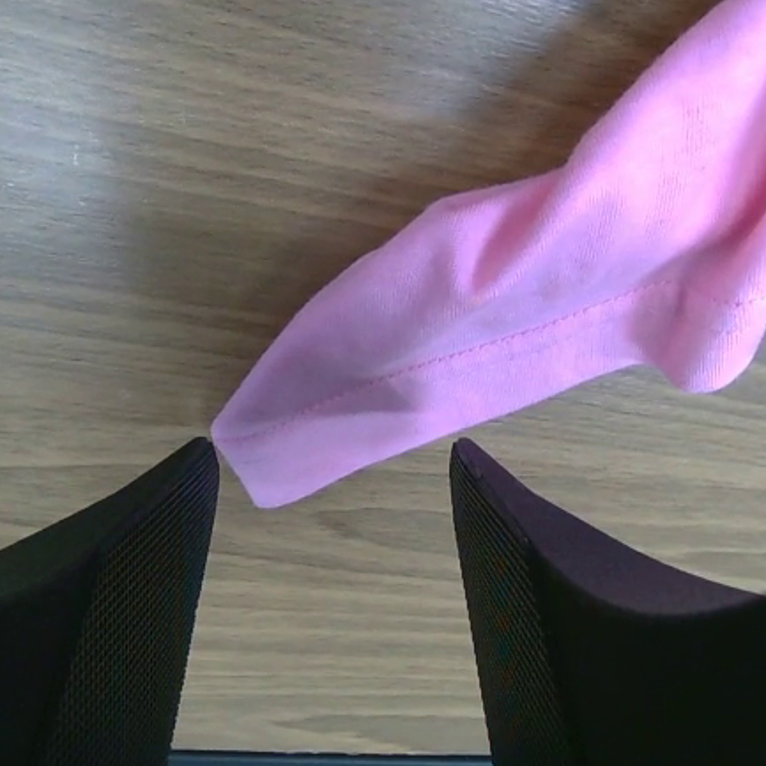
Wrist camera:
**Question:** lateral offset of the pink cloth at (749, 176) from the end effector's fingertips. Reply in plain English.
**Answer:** 7.5 centimetres to the right, roughly.

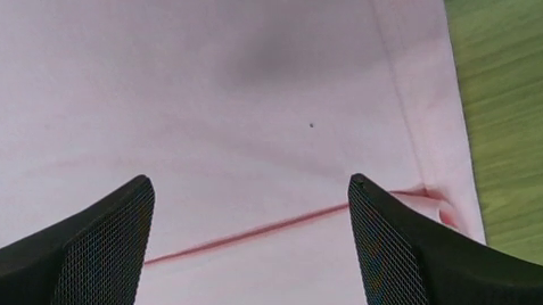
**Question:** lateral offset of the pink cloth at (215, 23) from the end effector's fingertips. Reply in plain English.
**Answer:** 1.2 centimetres to the left, roughly.

